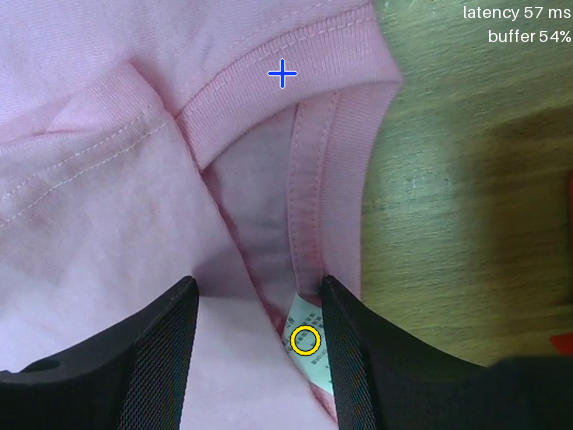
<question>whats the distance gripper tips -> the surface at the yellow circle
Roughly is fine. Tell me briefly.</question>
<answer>Roughly 3 centimetres.</answer>
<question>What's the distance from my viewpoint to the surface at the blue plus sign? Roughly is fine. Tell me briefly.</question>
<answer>Close to 12 centimetres.</answer>
